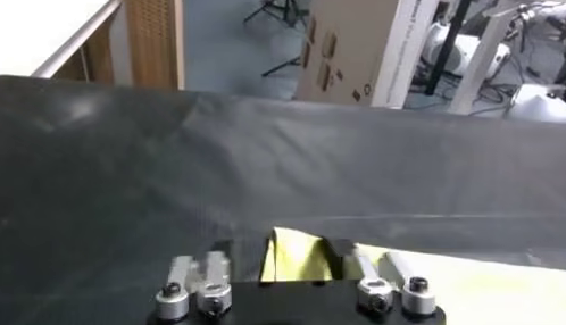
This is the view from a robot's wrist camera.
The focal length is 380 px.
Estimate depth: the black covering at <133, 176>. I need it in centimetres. 26 cm
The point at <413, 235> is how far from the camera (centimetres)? 26 cm
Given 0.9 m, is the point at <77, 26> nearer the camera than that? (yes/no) yes
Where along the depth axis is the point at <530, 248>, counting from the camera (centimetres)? 27 cm
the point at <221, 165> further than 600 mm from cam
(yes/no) no
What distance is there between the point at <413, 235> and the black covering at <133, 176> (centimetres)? 20 cm
